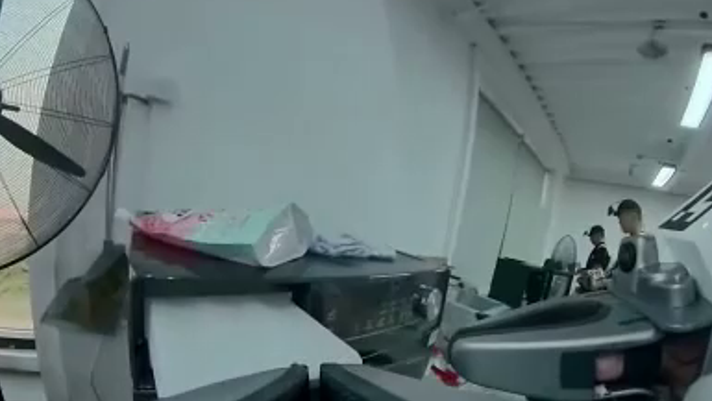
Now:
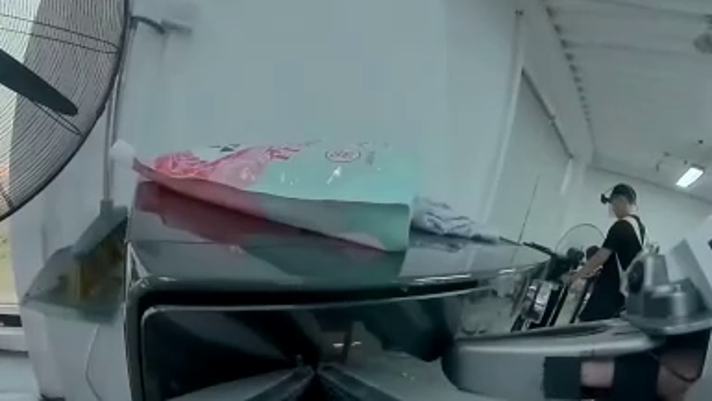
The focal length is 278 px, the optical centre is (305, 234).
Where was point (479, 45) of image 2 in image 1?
[432, 82]
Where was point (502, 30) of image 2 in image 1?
[456, 65]
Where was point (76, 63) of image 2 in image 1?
[81, 135]
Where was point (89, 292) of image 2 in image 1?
[95, 313]
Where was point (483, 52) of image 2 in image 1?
[437, 88]
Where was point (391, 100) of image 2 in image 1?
[346, 144]
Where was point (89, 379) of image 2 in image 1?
[93, 385]
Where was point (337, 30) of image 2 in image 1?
[293, 90]
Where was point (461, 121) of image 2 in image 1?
[418, 153]
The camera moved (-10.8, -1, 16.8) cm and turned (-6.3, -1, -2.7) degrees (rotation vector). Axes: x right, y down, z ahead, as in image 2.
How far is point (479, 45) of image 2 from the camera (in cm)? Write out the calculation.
Same point in image 1: (432, 82)
Lens distortion: too large to triangulate
Depth by eye ≈ 122.6 cm
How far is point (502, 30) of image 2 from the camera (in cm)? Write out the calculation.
Same point in image 1: (456, 65)
Lens distortion: too large to triangulate
Depth by eye ≈ 131.8 cm
